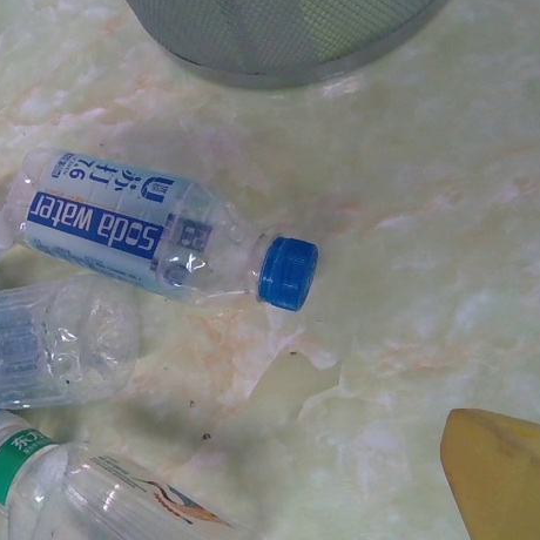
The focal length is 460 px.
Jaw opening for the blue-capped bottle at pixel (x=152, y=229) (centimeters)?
Looks like 5.3 cm.
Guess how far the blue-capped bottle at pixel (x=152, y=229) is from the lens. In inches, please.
I'd estimate 8.2 in.
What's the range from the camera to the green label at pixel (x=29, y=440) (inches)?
That's 9.2 in.
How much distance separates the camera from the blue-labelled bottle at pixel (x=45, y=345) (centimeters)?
Maybe 20.5 cm.
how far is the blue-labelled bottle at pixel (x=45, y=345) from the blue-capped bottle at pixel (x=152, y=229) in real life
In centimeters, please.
About 7.1 cm.
